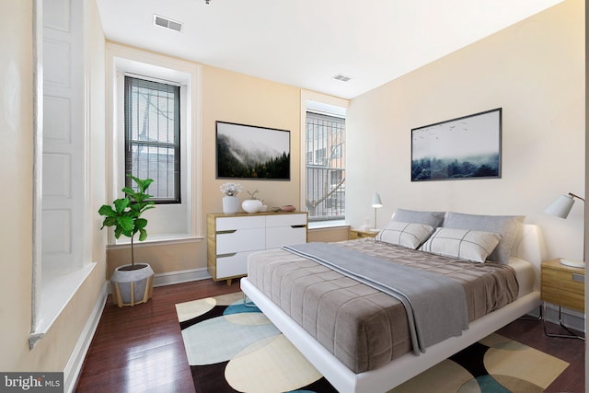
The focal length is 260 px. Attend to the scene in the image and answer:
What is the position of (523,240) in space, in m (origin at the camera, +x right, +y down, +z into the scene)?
(2.29, 0.44, 2.58)

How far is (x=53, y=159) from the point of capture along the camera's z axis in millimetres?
1908

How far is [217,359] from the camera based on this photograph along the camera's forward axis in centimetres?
187

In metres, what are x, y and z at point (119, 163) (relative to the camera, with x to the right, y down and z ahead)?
(-2.31, -0.44, 3.38)

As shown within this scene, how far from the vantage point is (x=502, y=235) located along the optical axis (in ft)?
8.17

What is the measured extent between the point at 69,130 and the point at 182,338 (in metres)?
1.88

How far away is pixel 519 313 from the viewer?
2.21m

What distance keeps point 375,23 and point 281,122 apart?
78.5 inches

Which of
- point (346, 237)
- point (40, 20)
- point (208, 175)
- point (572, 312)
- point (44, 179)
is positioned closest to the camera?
point (40, 20)

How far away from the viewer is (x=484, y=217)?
2693 millimetres

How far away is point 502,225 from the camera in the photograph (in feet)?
8.31

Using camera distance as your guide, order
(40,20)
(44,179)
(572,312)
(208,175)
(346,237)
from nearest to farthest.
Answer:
1. (40,20)
2. (44,179)
3. (572,312)
4. (208,175)
5. (346,237)

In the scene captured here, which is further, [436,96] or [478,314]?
[436,96]

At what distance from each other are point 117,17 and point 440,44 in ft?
11.8

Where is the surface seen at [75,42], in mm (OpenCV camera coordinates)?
(-1704, -1198, 2002)

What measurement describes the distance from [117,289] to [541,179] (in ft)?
14.5

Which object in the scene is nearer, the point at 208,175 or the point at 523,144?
the point at 523,144

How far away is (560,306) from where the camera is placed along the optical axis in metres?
2.15

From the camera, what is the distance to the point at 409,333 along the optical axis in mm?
1503

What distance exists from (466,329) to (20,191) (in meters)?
2.62

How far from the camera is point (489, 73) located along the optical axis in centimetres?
290

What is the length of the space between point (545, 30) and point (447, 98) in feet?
3.26

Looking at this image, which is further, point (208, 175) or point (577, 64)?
point (208, 175)
